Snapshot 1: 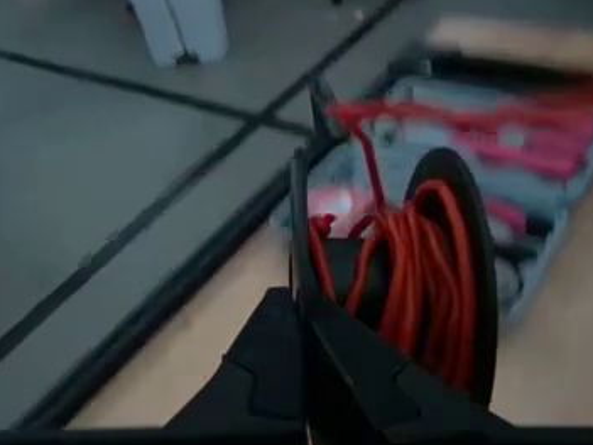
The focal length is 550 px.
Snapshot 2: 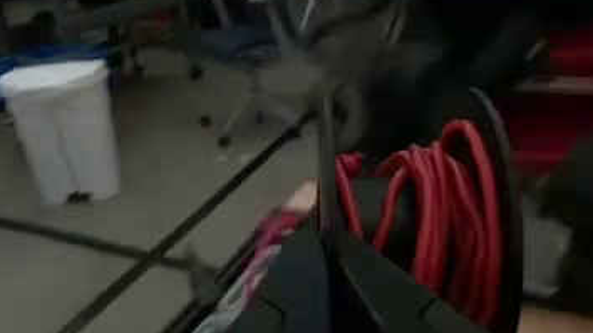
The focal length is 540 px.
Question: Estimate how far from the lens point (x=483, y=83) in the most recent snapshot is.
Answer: Somewhere near 1.1 ft.

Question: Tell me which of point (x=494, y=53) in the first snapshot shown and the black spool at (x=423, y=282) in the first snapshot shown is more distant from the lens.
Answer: Point (x=494, y=53) in the first snapshot shown is further away.

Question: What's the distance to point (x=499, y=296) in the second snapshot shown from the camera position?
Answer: It's about 0.4 ft away.

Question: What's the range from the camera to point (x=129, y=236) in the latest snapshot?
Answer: 7.3 ft from the camera.

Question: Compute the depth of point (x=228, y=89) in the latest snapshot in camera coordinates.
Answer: 12.8 ft.

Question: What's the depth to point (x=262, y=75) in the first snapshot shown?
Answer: 7.7 ft from the camera.

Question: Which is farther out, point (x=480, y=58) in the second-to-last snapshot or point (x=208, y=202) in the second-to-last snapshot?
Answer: That's point (x=208, y=202) in the second-to-last snapshot.

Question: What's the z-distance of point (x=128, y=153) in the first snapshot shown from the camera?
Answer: The depth is 6.8 ft.

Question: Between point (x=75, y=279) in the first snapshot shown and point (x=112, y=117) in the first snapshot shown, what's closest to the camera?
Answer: Point (x=75, y=279) in the first snapshot shown is closest.

